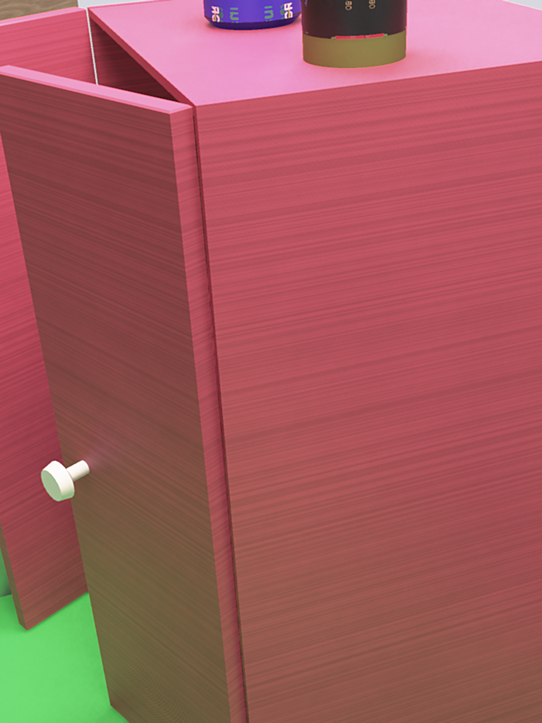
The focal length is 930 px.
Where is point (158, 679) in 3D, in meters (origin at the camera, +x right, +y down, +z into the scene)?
(-0.085, 0.241, 0.707)

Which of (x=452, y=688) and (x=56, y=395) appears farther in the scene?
(x=452, y=688)

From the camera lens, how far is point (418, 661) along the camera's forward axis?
2.241ft

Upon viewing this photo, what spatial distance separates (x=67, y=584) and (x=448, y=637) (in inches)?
15.54

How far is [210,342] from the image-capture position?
1.665ft

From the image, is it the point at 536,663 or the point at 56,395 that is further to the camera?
the point at 536,663

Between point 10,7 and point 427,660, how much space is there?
5.631m

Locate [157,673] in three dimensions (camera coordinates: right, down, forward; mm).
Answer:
(-85, 235, 703)

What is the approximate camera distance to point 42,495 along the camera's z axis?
84.4 centimetres

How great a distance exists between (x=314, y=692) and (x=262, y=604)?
10.2 cm

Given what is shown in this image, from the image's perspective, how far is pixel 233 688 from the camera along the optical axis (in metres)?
0.633

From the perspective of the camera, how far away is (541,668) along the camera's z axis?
735mm

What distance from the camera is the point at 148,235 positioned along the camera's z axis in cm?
48.9

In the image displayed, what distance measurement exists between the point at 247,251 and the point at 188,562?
221 millimetres

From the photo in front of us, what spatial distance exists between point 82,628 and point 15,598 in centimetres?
6.9

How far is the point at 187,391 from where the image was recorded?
0.520m

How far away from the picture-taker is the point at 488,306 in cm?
55.3

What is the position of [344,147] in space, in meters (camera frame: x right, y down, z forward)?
(0.038, -0.109, 0.477)

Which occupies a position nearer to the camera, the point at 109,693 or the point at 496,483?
the point at 496,483

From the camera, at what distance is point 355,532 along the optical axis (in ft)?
1.978

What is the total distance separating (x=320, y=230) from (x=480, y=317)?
12.4 centimetres

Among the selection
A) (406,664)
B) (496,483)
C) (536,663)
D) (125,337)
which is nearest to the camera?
(125,337)

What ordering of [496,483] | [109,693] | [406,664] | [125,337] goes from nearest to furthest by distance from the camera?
[125,337]
[496,483]
[406,664]
[109,693]
